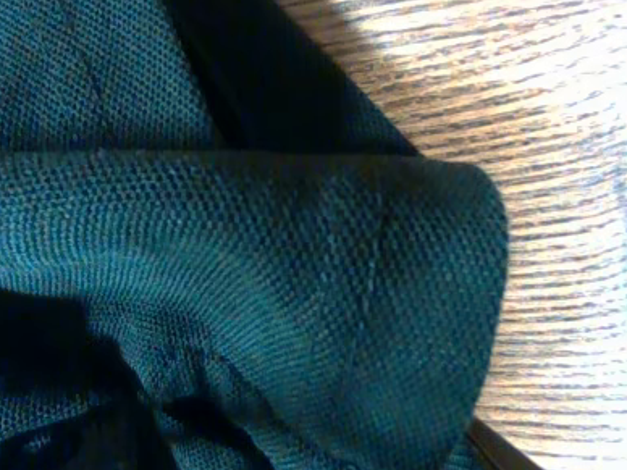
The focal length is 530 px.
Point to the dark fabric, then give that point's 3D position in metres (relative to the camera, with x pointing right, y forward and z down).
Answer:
(181,223), at (-0.016, 0.062, -0.001)

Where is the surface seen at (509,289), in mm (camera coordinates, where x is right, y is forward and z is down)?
(32, 87, 9)

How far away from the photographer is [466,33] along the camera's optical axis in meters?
0.076

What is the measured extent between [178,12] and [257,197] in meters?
0.036

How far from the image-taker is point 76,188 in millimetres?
62

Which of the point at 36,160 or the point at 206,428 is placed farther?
the point at 206,428

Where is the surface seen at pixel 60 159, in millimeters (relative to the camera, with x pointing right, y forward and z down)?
(-32, 63, -9)

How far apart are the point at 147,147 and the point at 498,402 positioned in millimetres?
73

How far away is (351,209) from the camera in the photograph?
63 millimetres

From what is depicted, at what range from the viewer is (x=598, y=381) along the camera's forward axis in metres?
0.088

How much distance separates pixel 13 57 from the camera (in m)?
0.070

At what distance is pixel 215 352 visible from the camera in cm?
7.9

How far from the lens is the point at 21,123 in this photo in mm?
69

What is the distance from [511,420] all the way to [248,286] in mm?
58

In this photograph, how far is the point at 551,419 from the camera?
0.092m
